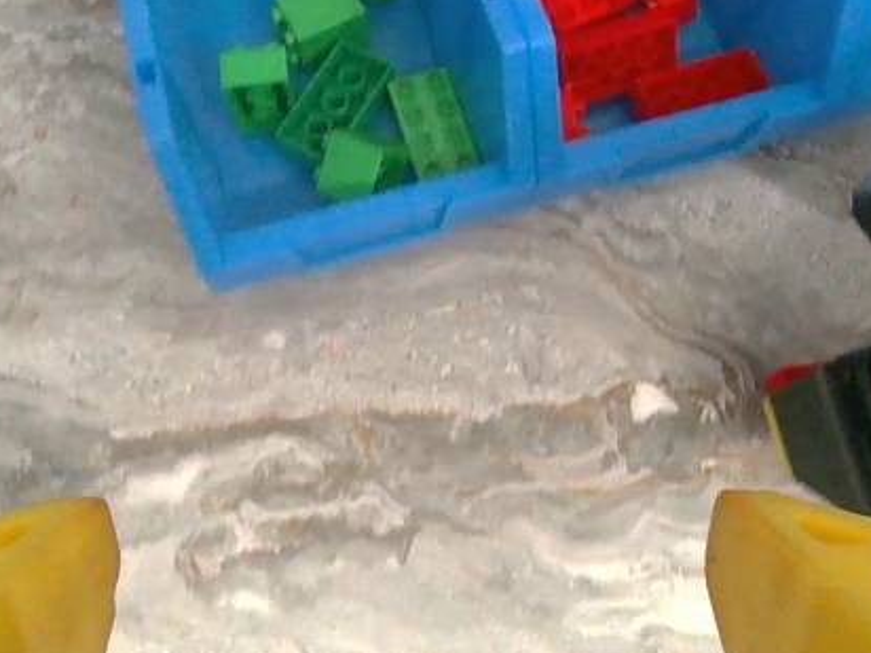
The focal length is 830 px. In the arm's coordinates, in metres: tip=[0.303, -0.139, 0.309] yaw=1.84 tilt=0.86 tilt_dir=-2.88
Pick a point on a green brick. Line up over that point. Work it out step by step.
Green brick: at (318, 15)
Where the gripper would land: (406, 576)
Error right in the image ≈ -0.045 m
Error up in the image ≈ 0.262 m
Image right, in the arm's axes = (cos(yaw), sin(yaw)) = (cos(1.84), sin(1.84)) = (-0.266, 0.964)
Image up, in the arm's axes = (-sin(yaw), cos(yaw)) = (-0.964, -0.266)
Move = error right × image right + error up × image up = -0.045 × (-0.266, 0.964) + 0.262 × (-0.964, -0.266) = (-0.241, -0.113) m
Goal = tip + move = (0.303, -0.139) + (-0.241, -0.113) = (0.062, -0.252) m
Length of the move = √((-0.241)² + (-0.113)²) = 0.266 m
Lined up already (within 0.02 m)? 0.266 ≥ 0.02, so no
